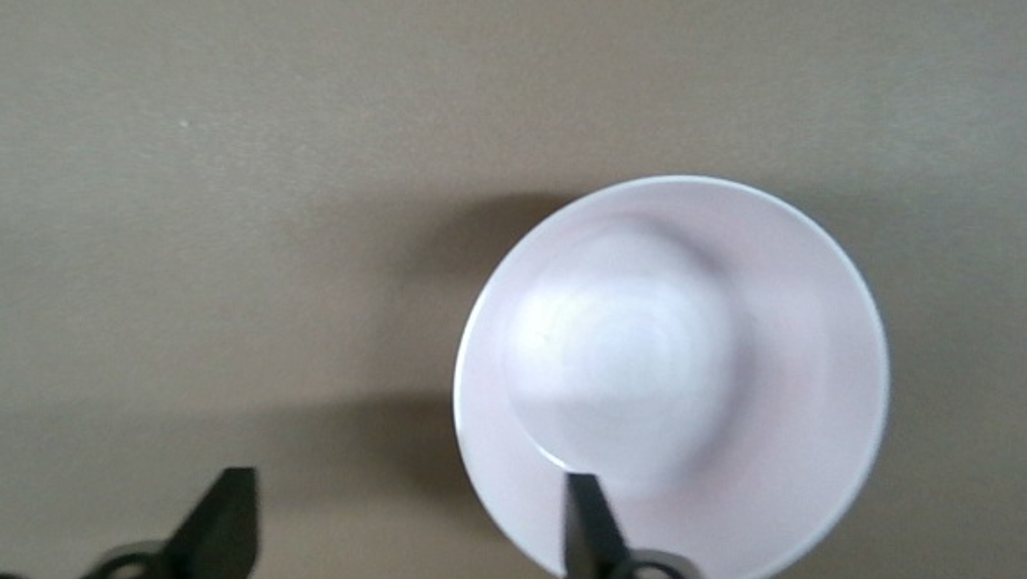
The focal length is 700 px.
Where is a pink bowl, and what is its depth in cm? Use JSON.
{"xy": [671, 364], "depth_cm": 23.7}
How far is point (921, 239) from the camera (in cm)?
23.8
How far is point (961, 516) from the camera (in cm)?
24.8
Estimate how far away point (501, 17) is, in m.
0.23
